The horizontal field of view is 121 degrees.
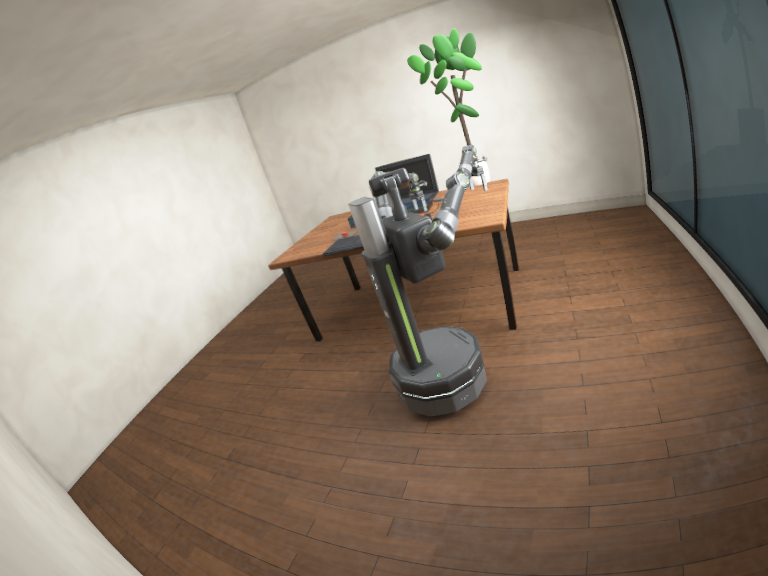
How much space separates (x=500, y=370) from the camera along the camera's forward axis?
200.2cm

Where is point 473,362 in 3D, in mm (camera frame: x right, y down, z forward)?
(452, 376, 1774)

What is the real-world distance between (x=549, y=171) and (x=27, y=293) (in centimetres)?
510.5

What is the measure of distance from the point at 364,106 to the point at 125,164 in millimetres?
2698

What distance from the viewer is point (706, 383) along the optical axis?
50.62 inches

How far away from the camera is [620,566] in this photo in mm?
825

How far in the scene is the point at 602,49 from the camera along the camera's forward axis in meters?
2.657

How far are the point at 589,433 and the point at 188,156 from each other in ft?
14.538

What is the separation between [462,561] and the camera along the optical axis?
1.098m

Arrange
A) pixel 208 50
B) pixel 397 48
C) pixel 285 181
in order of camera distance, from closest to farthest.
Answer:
pixel 208 50, pixel 397 48, pixel 285 181

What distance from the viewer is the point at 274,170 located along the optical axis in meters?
4.681

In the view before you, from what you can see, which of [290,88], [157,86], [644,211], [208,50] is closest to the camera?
[208,50]

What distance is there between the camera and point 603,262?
2.601m

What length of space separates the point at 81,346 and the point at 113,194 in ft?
4.744

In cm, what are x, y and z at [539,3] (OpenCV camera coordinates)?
(156.5, -286.2, 263.9)

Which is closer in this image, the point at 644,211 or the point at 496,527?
the point at 496,527

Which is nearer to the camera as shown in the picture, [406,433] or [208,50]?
[406,433]

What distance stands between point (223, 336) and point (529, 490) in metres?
3.385

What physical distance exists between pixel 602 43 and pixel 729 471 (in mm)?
3752

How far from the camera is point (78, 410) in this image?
220.4 centimetres

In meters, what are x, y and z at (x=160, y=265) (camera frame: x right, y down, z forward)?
(-2.265, -0.228, 3.208)

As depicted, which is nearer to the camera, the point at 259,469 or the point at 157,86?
the point at 259,469

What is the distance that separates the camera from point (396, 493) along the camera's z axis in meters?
1.491
